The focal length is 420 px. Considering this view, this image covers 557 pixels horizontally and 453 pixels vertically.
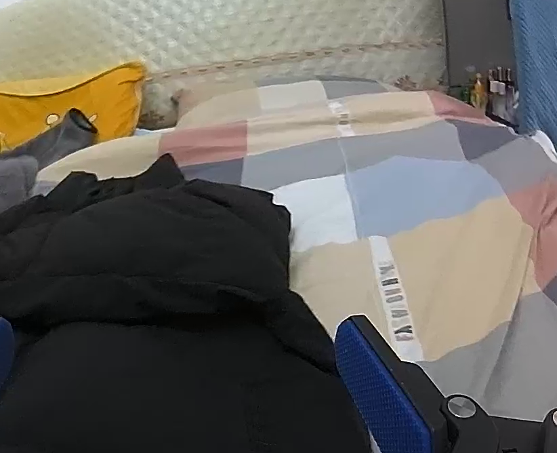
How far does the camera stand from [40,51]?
3.500 ft

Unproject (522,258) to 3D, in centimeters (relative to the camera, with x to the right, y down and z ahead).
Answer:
(30.4, 4.2, 44.5)

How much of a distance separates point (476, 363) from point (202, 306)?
0.253 metres

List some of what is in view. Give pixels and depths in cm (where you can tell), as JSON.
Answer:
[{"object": "large black padded jacket", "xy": [147, 359], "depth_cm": 31.3}, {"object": "quilted headboard", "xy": [242, 20], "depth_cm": 110.2}, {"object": "yellow pillow", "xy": [52, 108], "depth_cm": 103.1}, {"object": "blue chair", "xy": [553, 61]}, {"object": "checked bed cover", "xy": [479, 237], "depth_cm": 50.5}]

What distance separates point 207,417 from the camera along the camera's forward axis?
27.8 cm

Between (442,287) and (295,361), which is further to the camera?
(442,287)

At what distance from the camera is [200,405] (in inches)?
11.28

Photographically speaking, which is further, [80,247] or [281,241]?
[281,241]

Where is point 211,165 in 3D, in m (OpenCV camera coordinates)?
(-0.125, -0.114, 0.772)

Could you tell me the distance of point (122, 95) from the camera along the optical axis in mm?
1026

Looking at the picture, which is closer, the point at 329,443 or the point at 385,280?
the point at 329,443

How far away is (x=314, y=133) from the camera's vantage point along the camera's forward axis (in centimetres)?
83.0

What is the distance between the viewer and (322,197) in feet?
2.052

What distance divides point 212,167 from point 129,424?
0.572 m

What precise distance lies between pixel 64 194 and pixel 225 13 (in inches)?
31.04

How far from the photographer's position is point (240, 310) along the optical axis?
1.203ft

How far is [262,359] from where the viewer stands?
0.339 meters

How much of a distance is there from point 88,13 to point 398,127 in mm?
947
